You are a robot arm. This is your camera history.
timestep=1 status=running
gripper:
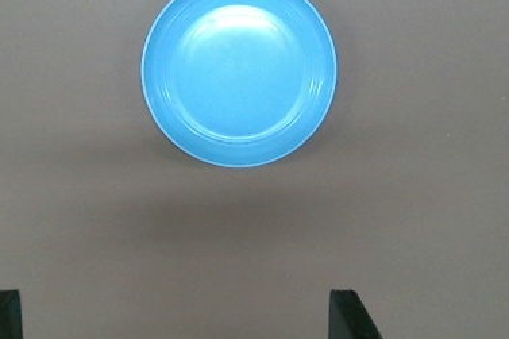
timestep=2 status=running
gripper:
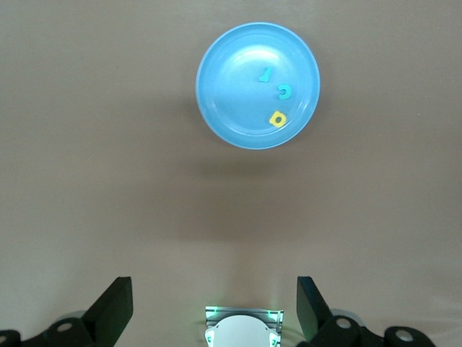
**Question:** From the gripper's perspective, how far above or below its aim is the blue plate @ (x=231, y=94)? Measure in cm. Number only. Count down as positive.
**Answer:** -17.3

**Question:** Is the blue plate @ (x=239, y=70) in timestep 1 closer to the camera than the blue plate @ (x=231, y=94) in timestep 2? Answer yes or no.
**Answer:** no

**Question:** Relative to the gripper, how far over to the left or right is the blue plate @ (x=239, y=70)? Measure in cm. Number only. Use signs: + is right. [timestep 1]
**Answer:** 4.1

